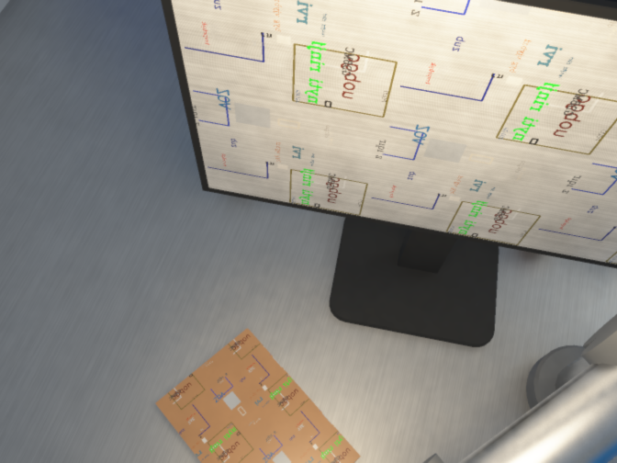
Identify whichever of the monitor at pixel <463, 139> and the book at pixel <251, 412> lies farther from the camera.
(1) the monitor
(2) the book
2
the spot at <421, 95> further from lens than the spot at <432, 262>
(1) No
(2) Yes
1
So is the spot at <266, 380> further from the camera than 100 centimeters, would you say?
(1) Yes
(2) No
2
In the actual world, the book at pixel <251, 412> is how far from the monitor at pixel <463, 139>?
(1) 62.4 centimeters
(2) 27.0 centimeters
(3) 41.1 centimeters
3
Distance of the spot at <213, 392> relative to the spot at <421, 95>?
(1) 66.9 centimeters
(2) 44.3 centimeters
2
